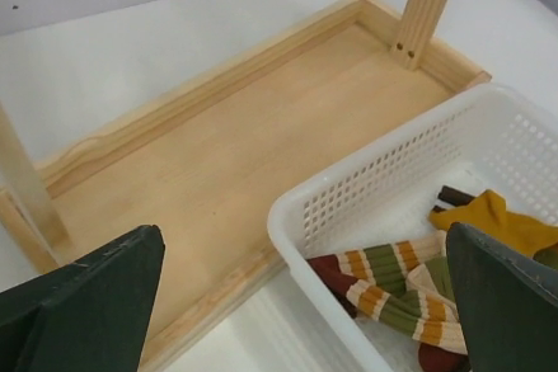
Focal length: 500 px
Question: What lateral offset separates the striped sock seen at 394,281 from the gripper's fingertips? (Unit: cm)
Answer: right: 9.6 cm

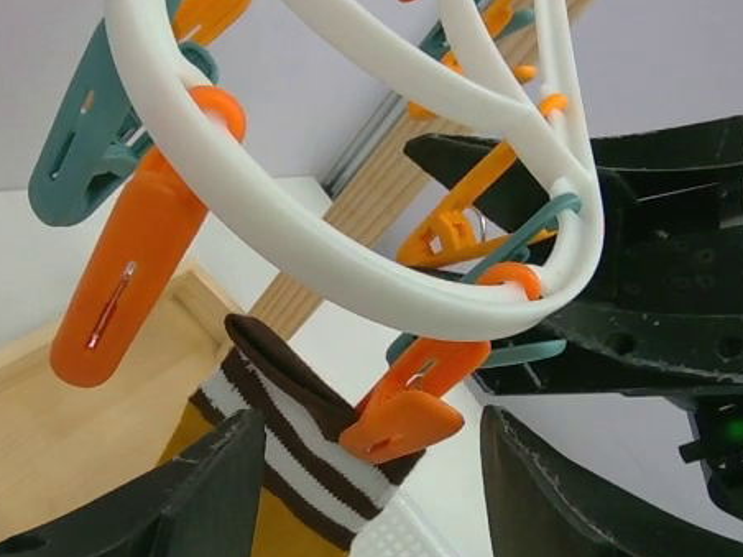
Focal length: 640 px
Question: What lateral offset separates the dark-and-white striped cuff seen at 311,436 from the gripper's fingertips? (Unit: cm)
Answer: left: 1.7 cm

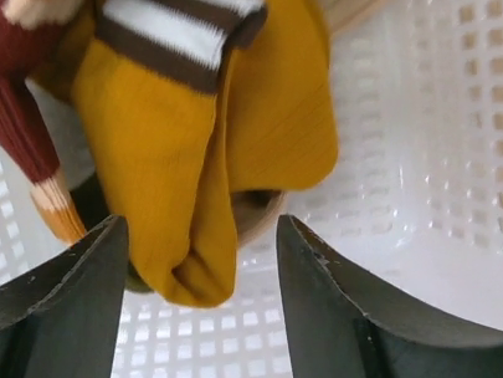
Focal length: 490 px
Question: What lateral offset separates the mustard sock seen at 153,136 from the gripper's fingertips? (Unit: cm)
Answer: left: 1.8 cm

